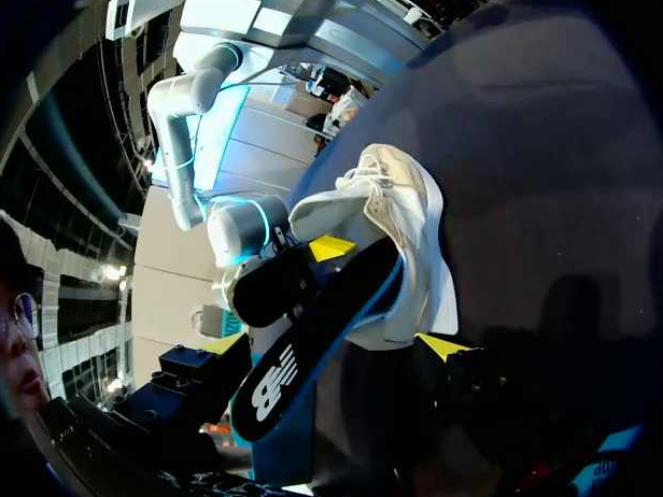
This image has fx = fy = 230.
> What is the true 3D distance from the spot at <405, 146> to the spot at <405, 250>? Reply in plain English.
Best guess: 0.226 metres.
> Please tell me the depth of the spot at <216, 122> as seen from the camera. Reply in plain English.
1.601 metres.
> depth of the spot at <405, 146>
Reply in plain English.
The spot at <405, 146> sits about 0.336 metres away.
> Can you measure the spot at <261, 160> to the spot at <464, 122>? Reply in plain English.
I'd say 2.553 metres.
> Which is nearer in depth, the spot at <437, 207> or the spot at <261, 160>? Reply in plain English.
Should be the spot at <437, 207>.
> Tell me the distance between the camera and the spot at <347, 354>. Reply in plain English.
The camera is 0.358 metres from the spot at <347, 354>.
> Depth reading at the spot at <405, 250>? Reply in plain English.
That's 0.197 metres.
> What is the depth value of the spot at <464, 122>? Reply in plain English.
Looks like 0.232 metres.
